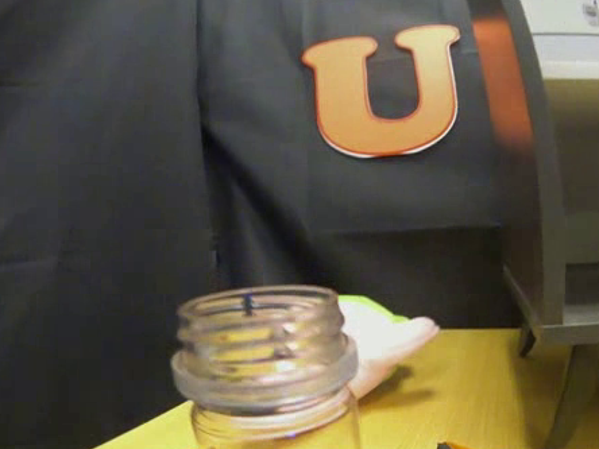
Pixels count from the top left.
From the lens, the pale cloth at 386,336 is about 15.5 inches away.
The surface at 393,159 is at a depth of 28.1 inches.
Of the surface at 181,266 and the cabinet at 555,181, the one with the larger depth is the surface at 181,266.
From the viewpoint of this photo, the surface at 140,112 is 30.5 inches away.
Of the two, the surface at 355,131 and the surface at 556,374, the one nearest the camera is the surface at 556,374.
A straight line from the cabinet at 555,181 to the pale cloth at 386,336 would be 9.3 inches long.
The surface at 43,442 is at a depth of 23.0 inches.
From where the picture was taken, the surface at 482,197 is about 25.5 inches away.
